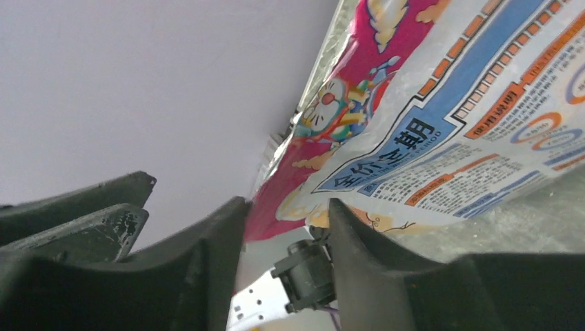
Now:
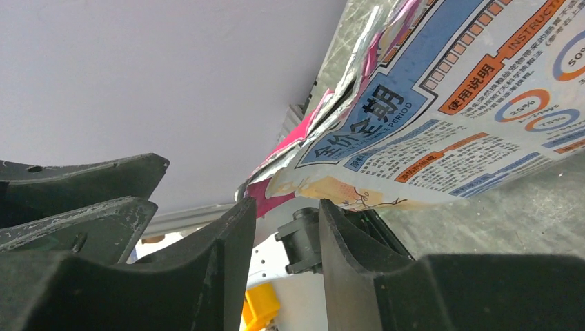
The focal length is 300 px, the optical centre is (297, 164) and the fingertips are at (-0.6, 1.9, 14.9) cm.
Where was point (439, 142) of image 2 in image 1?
[453, 164]
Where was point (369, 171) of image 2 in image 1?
[381, 195]
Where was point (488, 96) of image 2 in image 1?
[510, 120]
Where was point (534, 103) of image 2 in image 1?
[547, 125]
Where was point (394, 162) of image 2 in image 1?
[406, 185]
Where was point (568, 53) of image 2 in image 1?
[578, 78]
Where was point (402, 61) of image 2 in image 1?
[439, 94]
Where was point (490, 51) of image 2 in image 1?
[515, 78]
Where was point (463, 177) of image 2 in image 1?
[468, 198]
